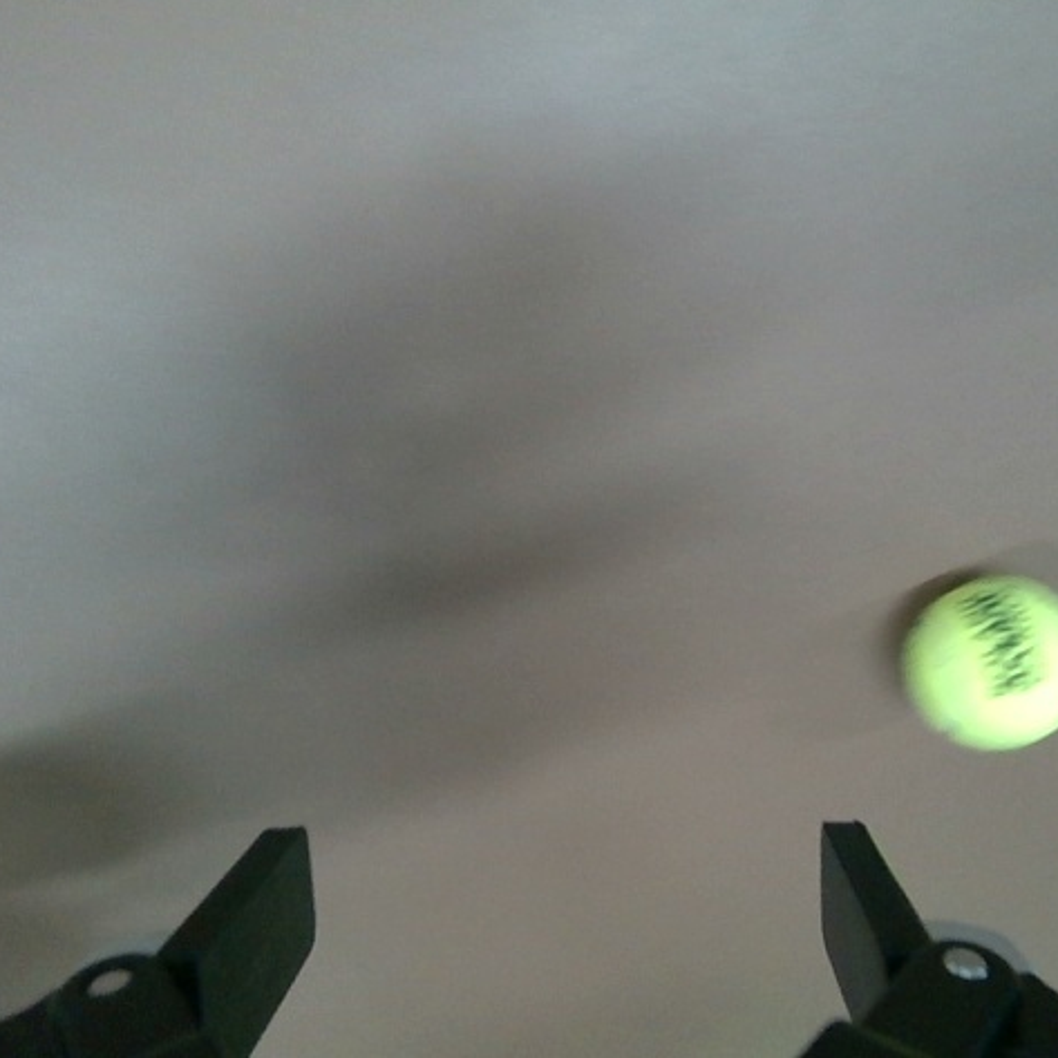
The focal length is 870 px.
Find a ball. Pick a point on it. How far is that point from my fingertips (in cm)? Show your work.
Where the fingertips would meet: at (568, 839), depth ≈ 16.4 cm
Ball: at (1000, 658), depth ≈ 33.7 cm
Ahead = object depth - fingertip depth = 33.7 - 16.4 = 17.3 cm
Right of the fingertips ≈ 15.8 cm
Down from the fingertips ≈ -0.7 cm
Straight-line distance = sqrt(ahead^2 + right^2 + down^2) = sqrt(17.3^2 + 15.8^2 + (-0.7)^2) = 23.4 cm
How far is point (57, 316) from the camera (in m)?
0.32
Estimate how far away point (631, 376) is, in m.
0.34
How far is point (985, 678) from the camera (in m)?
0.34
